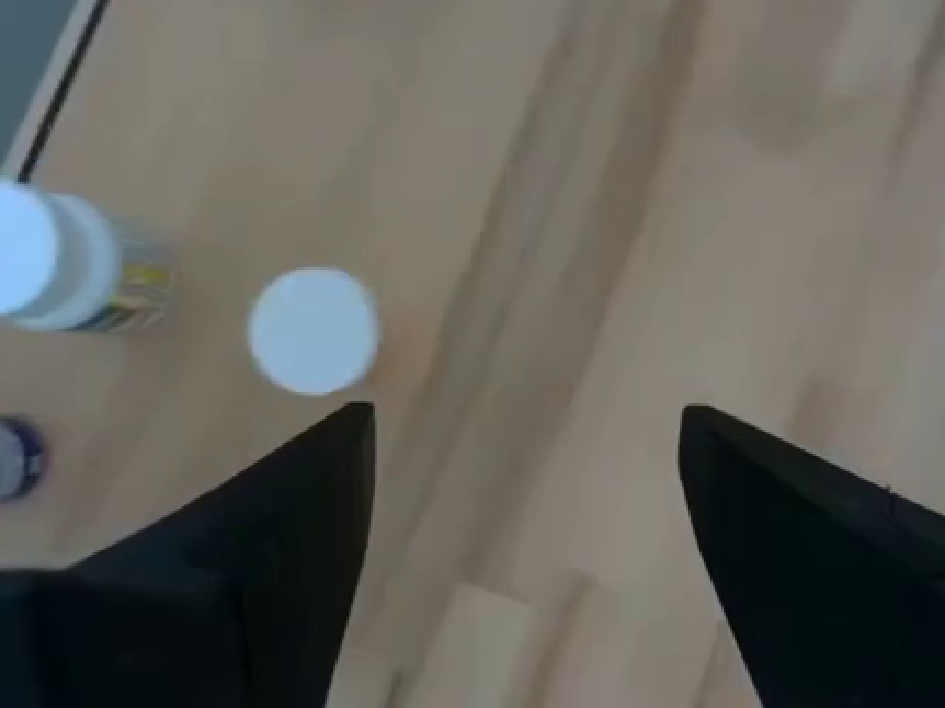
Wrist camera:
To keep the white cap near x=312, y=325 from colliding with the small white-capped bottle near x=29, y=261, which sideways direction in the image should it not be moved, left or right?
Left
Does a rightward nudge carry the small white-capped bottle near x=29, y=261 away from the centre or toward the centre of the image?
Toward the centre
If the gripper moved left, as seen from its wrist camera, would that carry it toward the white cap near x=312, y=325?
Yes
